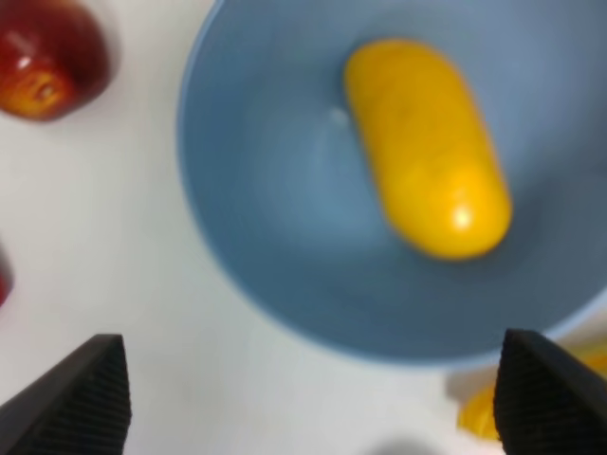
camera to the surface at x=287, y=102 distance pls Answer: 29.1 cm
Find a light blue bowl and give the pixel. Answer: x=265, y=236
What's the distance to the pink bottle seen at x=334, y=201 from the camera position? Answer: not in view
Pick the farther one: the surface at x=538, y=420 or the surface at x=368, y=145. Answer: the surface at x=368, y=145
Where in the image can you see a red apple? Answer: x=43, y=57
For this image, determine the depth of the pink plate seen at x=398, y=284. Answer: pink plate not visible
